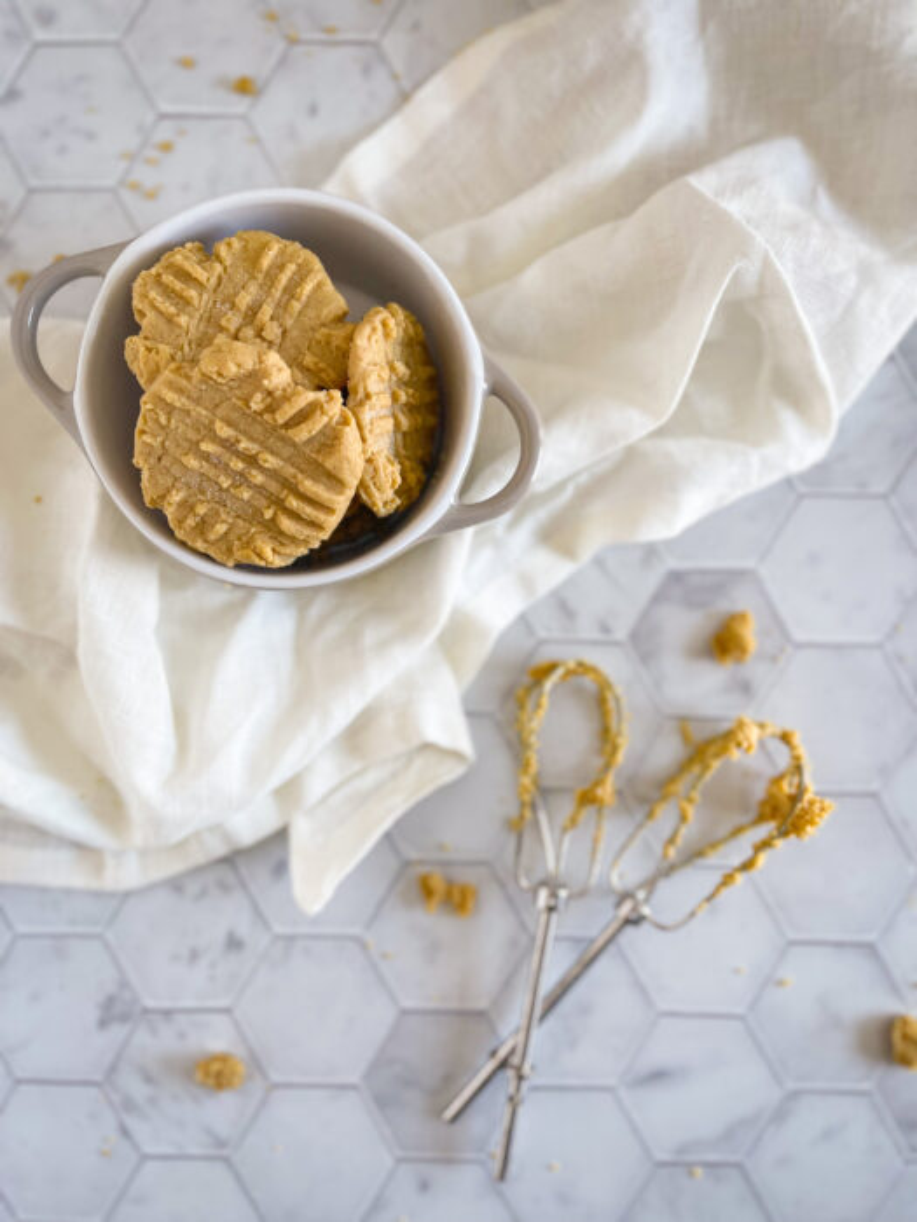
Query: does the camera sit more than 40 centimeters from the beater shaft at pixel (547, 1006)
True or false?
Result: true
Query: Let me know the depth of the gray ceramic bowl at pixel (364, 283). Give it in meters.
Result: 0.595 meters
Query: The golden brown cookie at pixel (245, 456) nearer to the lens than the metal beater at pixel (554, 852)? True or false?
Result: true
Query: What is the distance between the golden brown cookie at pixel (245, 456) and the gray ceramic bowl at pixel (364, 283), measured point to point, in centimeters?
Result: 8.6 centimeters
